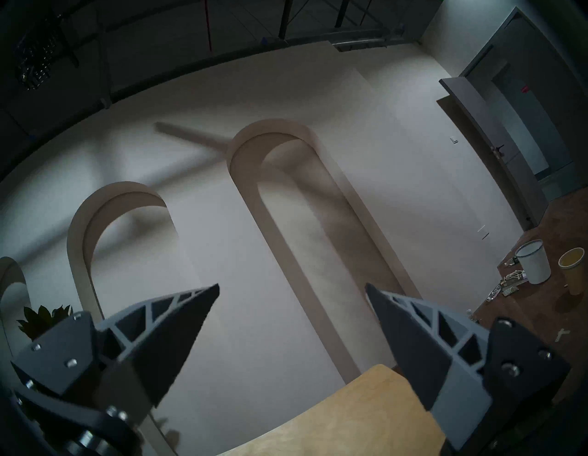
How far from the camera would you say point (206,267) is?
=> 139.5 cm
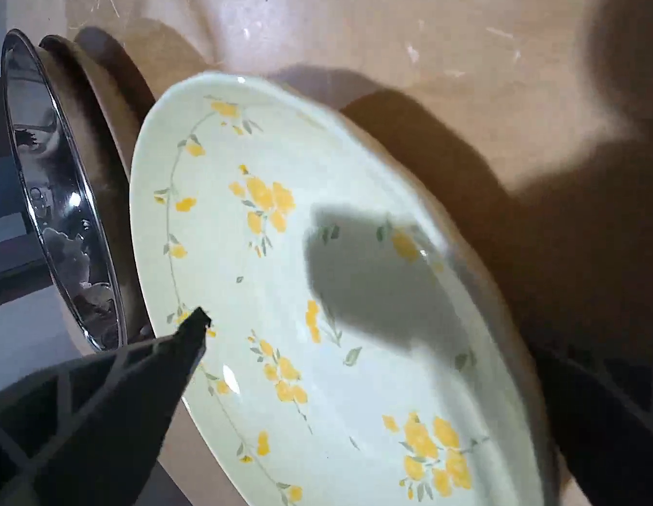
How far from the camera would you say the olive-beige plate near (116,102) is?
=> 21.3 cm
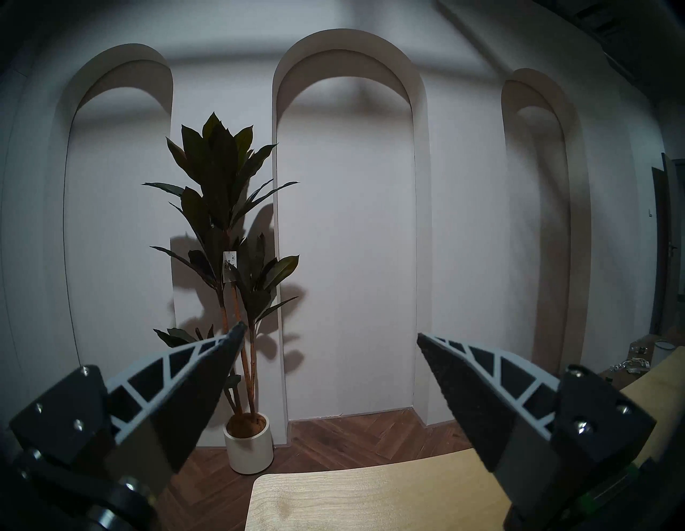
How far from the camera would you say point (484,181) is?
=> 134.5 cm
